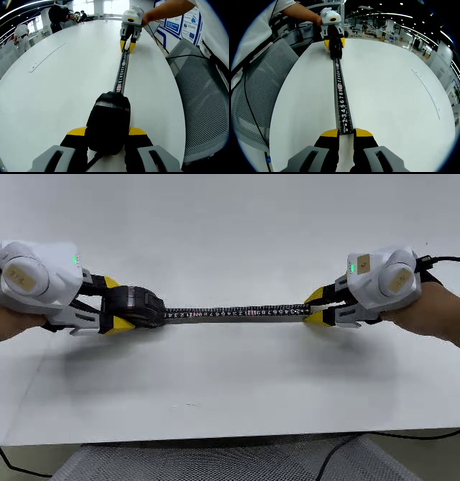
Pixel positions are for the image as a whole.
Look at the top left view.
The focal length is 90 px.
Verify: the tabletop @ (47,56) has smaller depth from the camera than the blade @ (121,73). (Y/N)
N.
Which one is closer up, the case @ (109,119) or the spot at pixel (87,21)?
The case @ (109,119).
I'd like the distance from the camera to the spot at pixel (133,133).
Around 8.9cm.
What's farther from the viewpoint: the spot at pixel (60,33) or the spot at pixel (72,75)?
The spot at pixel (60,33).
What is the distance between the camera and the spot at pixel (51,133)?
Around 11.9cm.
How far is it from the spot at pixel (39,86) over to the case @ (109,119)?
Around 26.1cm.
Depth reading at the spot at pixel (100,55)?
Around 31.1cm.
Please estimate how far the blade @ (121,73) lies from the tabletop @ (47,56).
Around 39.2cm.
